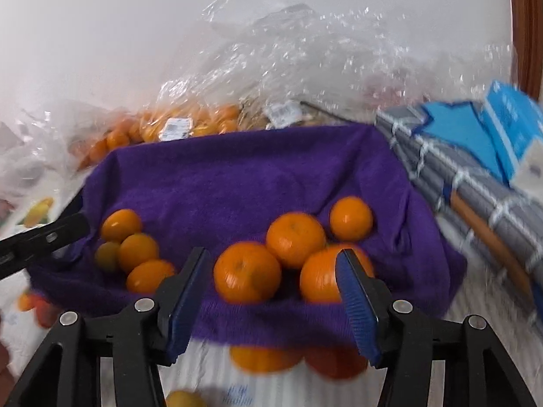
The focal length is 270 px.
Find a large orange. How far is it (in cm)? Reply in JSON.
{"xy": [350, 215], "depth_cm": 18.0}
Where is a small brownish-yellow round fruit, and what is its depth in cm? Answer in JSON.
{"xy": [183, 406], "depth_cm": 9.6}
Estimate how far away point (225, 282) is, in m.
0.149
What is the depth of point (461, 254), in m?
0.158
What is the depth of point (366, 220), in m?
0.179
